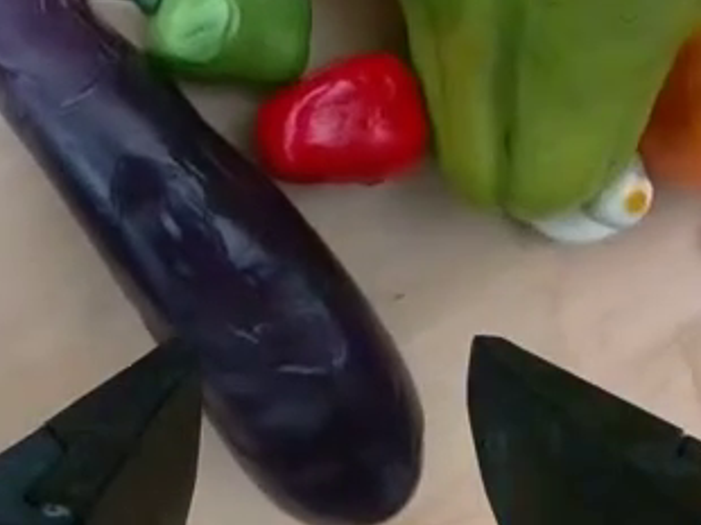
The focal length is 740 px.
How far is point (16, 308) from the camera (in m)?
0.169
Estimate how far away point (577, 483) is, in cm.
7.5
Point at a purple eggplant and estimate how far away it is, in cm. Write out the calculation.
Pixel: (172, 211)
Opposite edges: (91, 241), (229, 142)
Size in the image = √((229 − 91)² + (241 − 142)²) = 170 px
True size ≈ 3.0 cm
Depth = focal length × true size ÷ size in the image = 740 × 3.0 ÷ 170 = 13.1 cm
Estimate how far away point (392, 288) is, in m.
0.191
